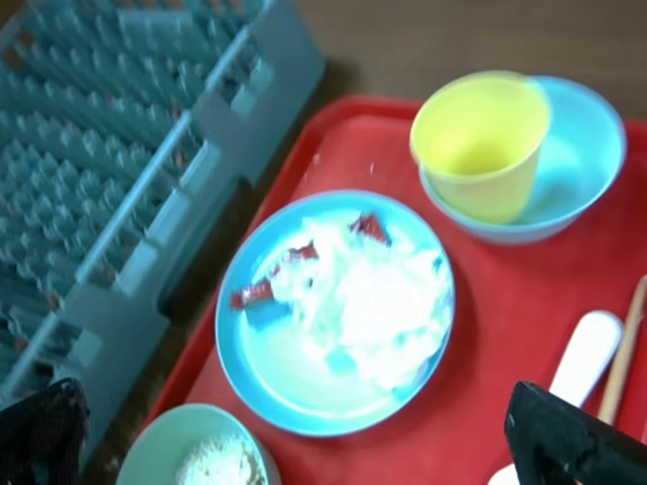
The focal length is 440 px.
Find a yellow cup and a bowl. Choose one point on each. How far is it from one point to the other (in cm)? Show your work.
Yellow cup: at (484, 119), depth ≈ 27.8 cm
Bowl: at (584, 148), depth ≈ 29.2 cm
Offset in the image plane ≈ 7.6 cm
Depth offset = 29.2 - 27.8 = 1.4 cm
Distance = √(offset in the image plane² + depth offset²) = √(7.6² + 1.4²) = 7.7 cm
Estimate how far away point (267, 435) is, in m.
0.32
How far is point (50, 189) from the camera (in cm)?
53.9
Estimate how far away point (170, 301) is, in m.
0.40
